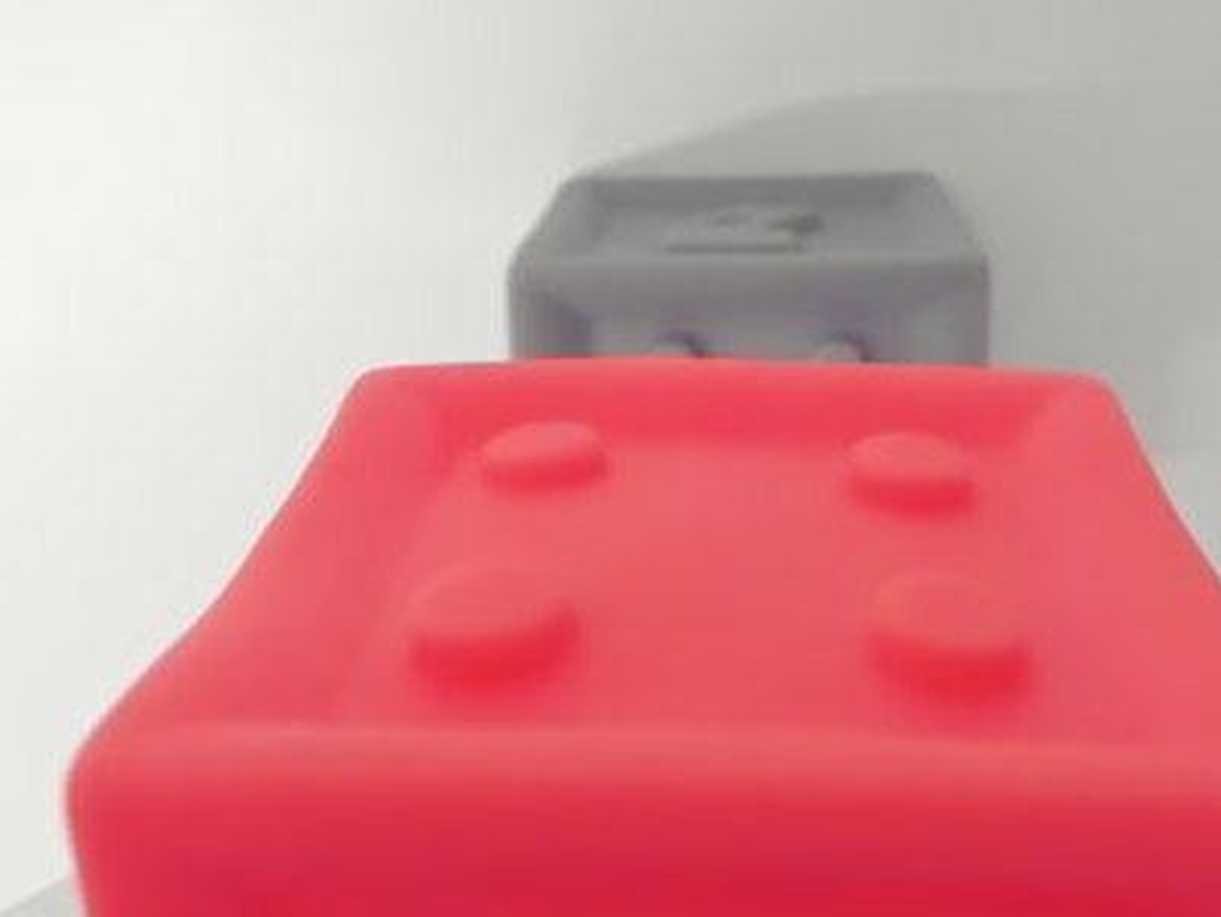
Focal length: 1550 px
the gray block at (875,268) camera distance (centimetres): 18
